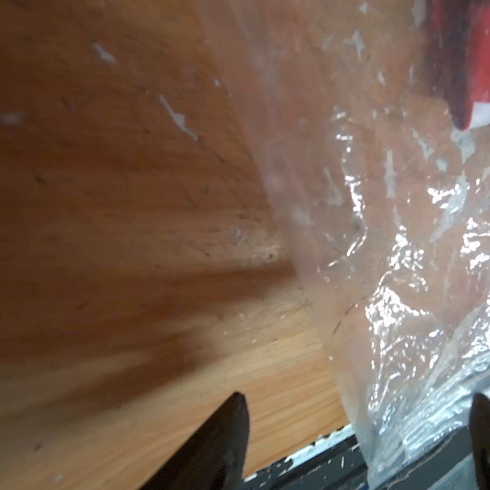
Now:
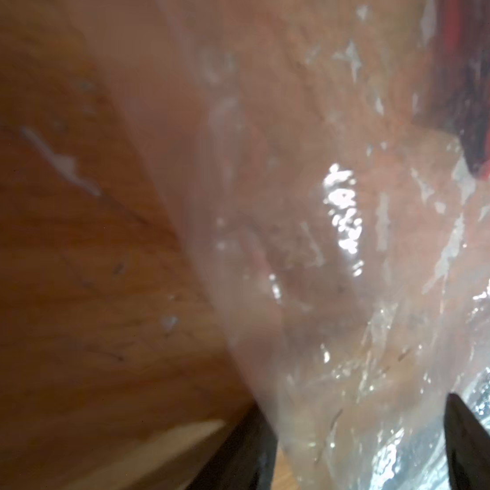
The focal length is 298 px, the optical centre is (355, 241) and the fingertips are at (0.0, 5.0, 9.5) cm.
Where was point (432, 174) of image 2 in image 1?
[431, 135]
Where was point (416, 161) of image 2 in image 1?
[416, 123]
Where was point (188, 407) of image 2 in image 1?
[248, 300]
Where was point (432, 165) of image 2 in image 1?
[430, 127]
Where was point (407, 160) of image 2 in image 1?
[408, 122]
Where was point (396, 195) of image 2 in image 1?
[400, 152]
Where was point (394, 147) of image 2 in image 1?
[395, 111]
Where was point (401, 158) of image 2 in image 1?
[403, 121]
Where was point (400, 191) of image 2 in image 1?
[404, 149]
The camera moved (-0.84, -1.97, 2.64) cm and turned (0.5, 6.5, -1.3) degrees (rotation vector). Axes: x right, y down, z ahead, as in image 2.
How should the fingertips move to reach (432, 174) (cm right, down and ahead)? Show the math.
In image 1: (431, 135)
Lens distortion: small, but non-square pixels can throw off triangulation
Estimated depth ~ 8.5 cm
Right of the camera = (x - centre x) * depth / focal length = (432 - 355) * 8.5 / 298 = 2.2 cm
Down from the camera = (y - centre y) * depth / focal length = (174 - 241) * 8.5 / 298 = -1.9 cm
Offset = (right, down, depth) - fingertips = (2.2, -1.9, 8.5) - (0.0, 5.0, 9.5) = (2.2, -6.9, -1.0) cm
Is that point where the fingertips would close? no
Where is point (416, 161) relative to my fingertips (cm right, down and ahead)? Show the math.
In image 1: (416, 123)
Lens distortion: small, but non-square pixels can throw off triangulation
Estimated depth ~ 8.1 cm
Right of the camera ~ 1.7 cm
Down from the camera ~ -2.0 cm
Offset = (right, down, depth) - fingertips = (1.7, -2.0, 8.1) - (0.0, 5.0, 9.5) = (1.7, -7.0, -1.4) cm
Is that point where the fingertips would close? no
